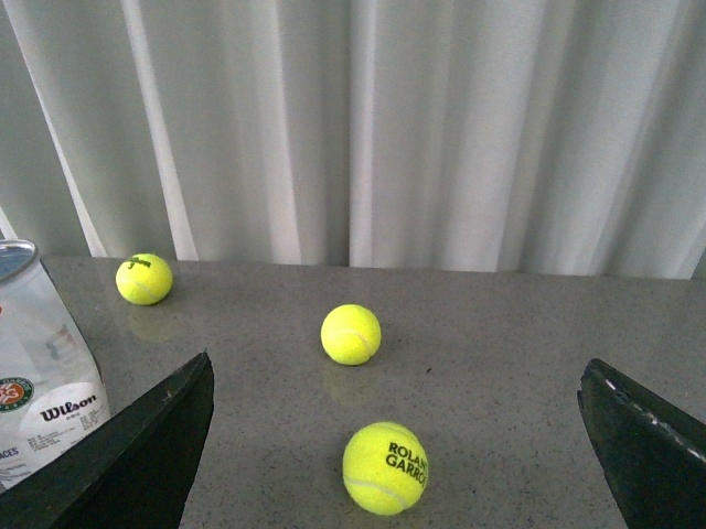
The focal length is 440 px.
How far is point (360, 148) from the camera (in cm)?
59.8
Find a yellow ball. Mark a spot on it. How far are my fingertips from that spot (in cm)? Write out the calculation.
Where the fingertips would meet: at (388, 368), depth ≈ 10.0 cm
Yellow ball: at (386, 467), depth ≈ 31.4 cm
Ahead = object depth - fingertip depth = 31.4 - 10.0 = 21.4 cm
Right of the fingertips ≈ 1.6 cm
Down from the fingertips ≈ 12.0 cm
Total distance = √(ahead² + right² + down²) = √(21.4² + 1.6² + 12.0²) = 24.6 cm
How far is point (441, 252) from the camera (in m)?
0.712
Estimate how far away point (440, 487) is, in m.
0.368
